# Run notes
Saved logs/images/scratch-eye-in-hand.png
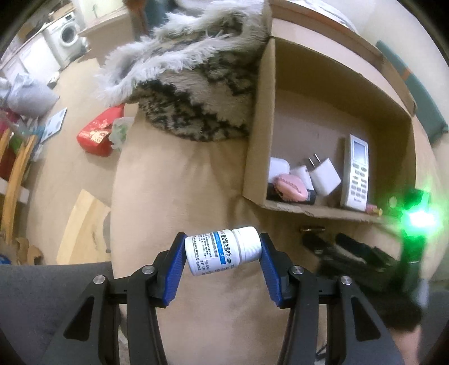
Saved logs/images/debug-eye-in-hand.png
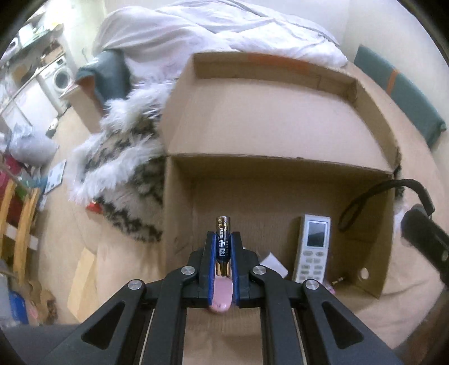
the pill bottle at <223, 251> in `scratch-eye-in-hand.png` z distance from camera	9.0 centimeters
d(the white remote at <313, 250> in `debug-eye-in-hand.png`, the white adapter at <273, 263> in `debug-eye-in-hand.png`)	5.9 centimeters
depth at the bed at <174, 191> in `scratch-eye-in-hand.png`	21.4 centimeters
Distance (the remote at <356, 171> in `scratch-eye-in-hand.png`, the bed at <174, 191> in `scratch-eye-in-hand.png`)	26.4 centimeters
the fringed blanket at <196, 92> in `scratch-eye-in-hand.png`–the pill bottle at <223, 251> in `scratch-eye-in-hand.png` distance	18.8 centimeters
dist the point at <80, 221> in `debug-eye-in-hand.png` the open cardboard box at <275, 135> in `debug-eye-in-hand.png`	108.4 centimeters
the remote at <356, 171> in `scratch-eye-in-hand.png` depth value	20.3 centimeters
